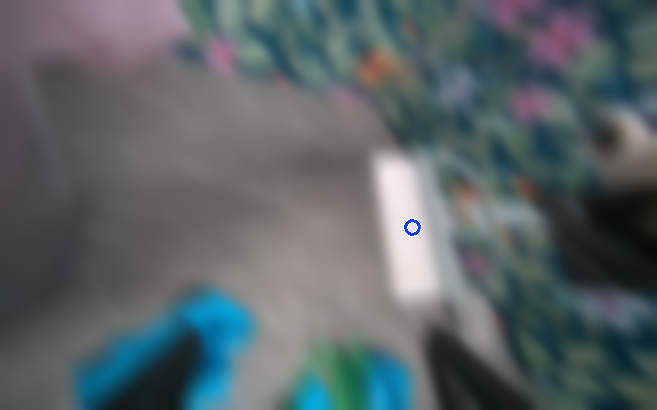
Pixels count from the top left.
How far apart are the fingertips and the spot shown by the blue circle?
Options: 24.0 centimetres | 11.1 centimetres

11.1 centimetres

